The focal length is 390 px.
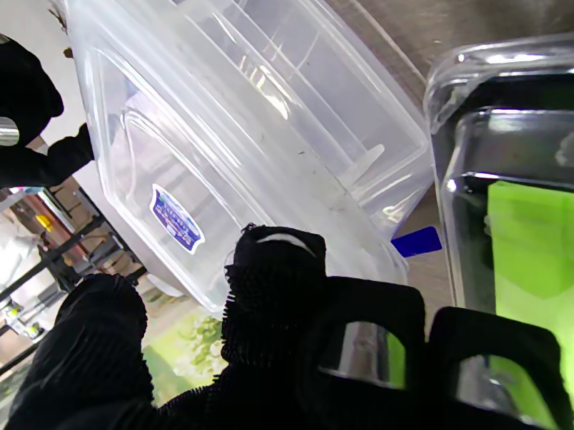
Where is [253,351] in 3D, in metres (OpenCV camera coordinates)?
(-0.008, 0.032, 0.092)

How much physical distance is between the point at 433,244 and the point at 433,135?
0.098 metres

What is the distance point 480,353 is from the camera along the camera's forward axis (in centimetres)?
8.0

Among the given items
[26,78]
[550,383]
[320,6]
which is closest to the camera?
[550,383]

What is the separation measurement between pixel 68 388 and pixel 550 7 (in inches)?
5.96

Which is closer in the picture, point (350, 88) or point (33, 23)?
point (350, 88)

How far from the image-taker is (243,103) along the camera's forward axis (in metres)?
0.113

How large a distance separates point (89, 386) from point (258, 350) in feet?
0.137

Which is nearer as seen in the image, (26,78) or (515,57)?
(515,57)

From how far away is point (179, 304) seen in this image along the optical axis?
0.777 m

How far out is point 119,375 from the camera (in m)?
0.095

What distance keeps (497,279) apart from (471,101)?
0.137 ft

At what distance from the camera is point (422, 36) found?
5.18 inches

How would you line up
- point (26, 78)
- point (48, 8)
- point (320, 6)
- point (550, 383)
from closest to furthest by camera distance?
1. point (550, 383)
2. point (320, 6)
3. point (26, 78)
4. point (48, 8)

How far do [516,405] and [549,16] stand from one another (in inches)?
3.73

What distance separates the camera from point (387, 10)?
0.133 m

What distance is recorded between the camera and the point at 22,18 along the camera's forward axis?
0.401m

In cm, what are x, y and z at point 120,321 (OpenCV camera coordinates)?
(-5.1, 3.2, 11.3)

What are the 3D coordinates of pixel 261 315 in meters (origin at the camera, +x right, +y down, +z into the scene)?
(-0.006, 0.025, 0.096)

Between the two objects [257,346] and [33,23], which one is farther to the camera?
[33,23]

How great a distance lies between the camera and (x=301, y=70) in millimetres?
164

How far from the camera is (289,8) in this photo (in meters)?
0.153
